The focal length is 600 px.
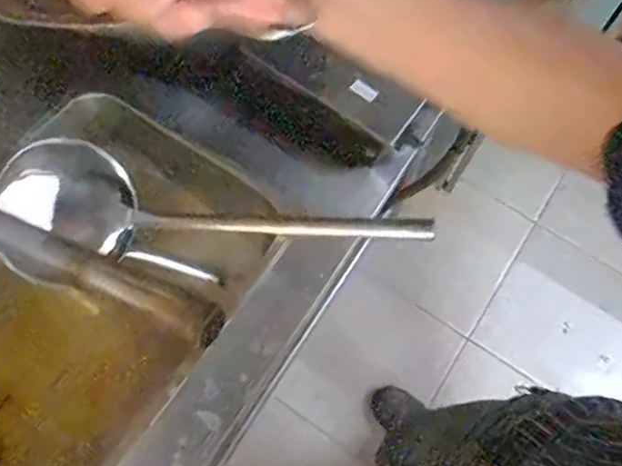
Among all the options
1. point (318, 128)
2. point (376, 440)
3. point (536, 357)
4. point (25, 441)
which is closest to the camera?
point (25, 441)

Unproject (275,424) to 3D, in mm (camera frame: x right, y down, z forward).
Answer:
(-86, 456, 1416)

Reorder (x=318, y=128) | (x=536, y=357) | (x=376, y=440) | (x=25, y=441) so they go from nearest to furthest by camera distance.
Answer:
(x=25, y=441)
(x=318, y=128)
(x=376, y=440)
(x=536, y=357)

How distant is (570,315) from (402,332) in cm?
42.7

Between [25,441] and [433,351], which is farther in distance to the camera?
[433,351]

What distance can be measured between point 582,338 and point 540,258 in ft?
0.78

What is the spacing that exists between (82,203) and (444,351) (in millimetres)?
1028

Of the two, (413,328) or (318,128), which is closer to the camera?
(318,128)

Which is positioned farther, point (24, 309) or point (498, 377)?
point (498, 377)

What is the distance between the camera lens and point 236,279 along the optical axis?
724 millimetres

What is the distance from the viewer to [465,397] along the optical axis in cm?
145.3

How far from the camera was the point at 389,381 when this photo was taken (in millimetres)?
1445

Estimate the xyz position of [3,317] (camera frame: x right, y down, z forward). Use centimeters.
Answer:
(-35.5, 9.7, 67.7)

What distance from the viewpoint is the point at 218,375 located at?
0.71m

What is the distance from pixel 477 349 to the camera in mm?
1490

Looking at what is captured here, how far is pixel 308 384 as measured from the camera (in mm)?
1439

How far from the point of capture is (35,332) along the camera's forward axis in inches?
27.00

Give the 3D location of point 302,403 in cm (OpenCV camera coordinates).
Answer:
(-2.1, 41.1, 143.2)

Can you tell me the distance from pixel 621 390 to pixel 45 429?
4.555 feet

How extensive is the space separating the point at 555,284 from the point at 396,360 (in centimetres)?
43.8

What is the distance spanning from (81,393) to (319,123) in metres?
0.45

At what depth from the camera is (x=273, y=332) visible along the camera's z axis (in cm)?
73.0

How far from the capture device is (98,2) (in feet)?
0.85
